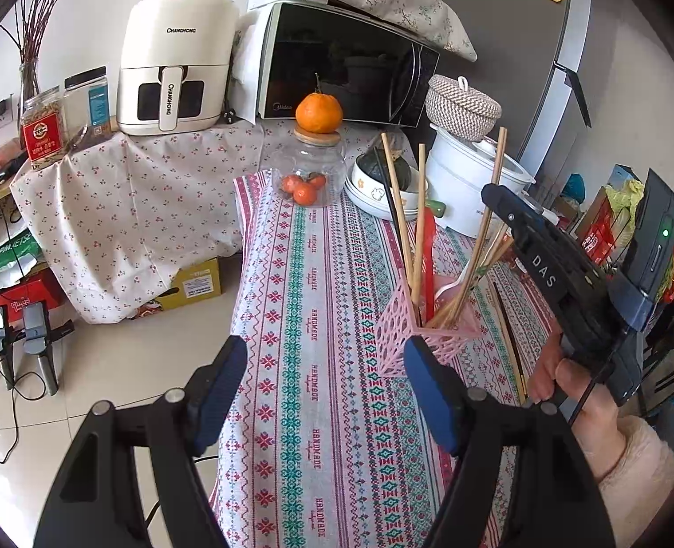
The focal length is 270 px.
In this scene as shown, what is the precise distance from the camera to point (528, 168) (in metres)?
0.581

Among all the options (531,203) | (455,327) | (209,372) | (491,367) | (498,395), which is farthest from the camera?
(531,203)

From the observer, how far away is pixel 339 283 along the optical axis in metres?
0.366

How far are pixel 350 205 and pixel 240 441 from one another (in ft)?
1.425

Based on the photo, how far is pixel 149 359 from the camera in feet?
1.631

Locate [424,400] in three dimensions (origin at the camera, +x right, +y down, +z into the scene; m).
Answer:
(0.033, 0.047, 0.089)

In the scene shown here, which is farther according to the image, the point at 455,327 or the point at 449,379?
the point at 455,327

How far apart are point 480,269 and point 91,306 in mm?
740

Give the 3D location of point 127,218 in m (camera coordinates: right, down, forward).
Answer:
(-0.430, -0.113, 0.433)

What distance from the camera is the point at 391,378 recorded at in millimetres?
288

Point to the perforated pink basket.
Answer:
[407,333]

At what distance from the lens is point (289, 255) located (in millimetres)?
381

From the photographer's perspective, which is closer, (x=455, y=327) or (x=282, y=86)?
(x=455, y=327)

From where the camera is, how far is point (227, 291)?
0.687m

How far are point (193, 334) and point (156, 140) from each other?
0.443 metres

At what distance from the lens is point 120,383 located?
0.430 m

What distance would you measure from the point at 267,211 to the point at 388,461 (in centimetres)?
40.3

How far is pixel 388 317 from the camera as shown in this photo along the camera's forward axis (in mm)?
293
